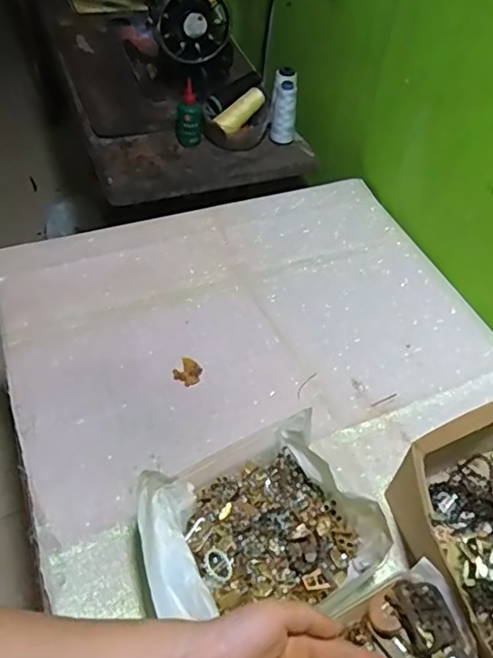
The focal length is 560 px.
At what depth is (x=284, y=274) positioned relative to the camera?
2.614ft

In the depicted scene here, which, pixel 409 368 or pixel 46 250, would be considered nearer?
pixel 409 368

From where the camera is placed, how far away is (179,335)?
0.730 metres

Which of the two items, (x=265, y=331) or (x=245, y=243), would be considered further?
(x=245, y=243)

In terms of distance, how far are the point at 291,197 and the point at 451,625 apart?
0.639 m

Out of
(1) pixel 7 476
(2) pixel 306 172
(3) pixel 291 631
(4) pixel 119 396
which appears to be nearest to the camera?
(3) pixel 291 631

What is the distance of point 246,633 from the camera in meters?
0.374

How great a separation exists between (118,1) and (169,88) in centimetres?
45.1

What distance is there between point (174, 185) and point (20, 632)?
707 mm

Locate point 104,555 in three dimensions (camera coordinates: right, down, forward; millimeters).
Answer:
(-133, 211, 560)

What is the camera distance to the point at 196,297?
2.529 feet

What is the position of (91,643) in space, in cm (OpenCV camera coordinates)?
(-9.2, 18.7, 36.2)

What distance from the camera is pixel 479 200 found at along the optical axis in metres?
0.708

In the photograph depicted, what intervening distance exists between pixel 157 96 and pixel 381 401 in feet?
2.329

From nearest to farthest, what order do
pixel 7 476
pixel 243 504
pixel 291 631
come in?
pixel 291 631 → pixel 243 504 → pixel 7 476

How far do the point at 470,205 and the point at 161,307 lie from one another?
1.449 ft

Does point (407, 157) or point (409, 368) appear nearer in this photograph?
point (409, 368)

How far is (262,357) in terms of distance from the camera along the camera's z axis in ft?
2.311

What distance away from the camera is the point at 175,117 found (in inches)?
38.36

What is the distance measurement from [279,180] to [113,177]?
28.5cm

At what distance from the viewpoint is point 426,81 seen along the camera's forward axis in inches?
28.26

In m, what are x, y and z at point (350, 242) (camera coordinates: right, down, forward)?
(0.161, -0.135, 0.841)

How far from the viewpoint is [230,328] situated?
2.420ft
